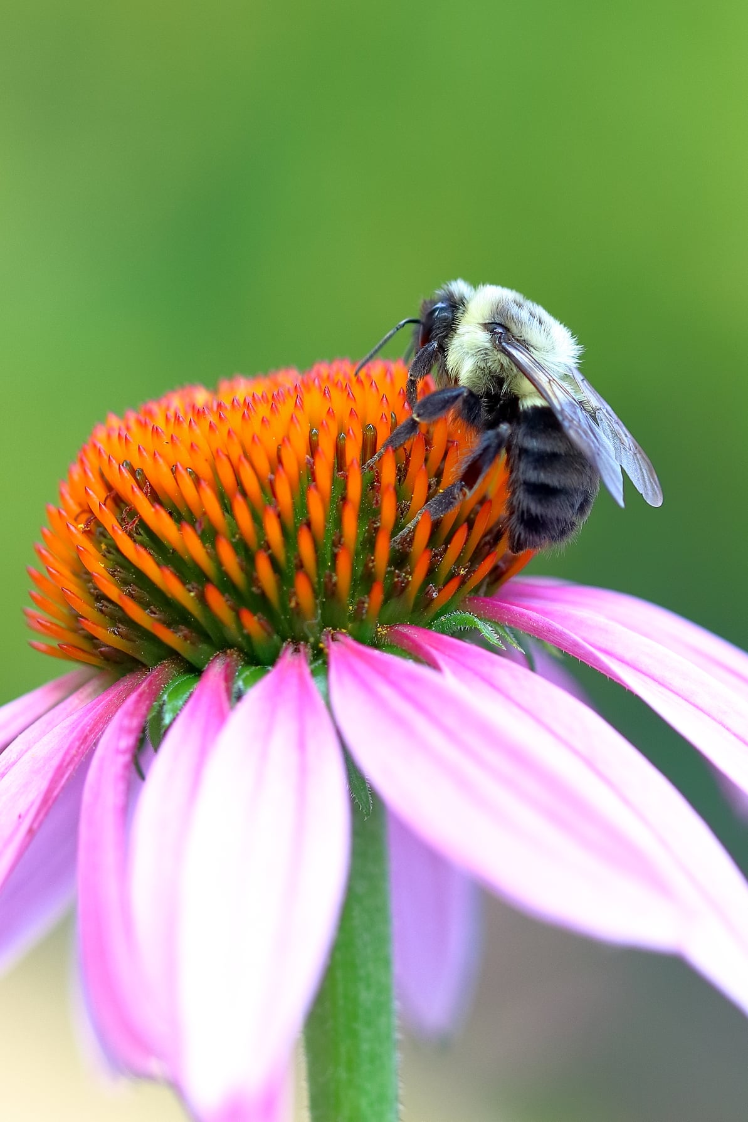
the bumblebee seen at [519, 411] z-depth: 13.3 cm
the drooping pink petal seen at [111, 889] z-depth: 10.5 cm
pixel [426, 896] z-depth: 15.0 cm
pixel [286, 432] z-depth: 13.1 cm
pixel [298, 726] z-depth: 10.8 cm
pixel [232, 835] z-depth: 10.0 cm
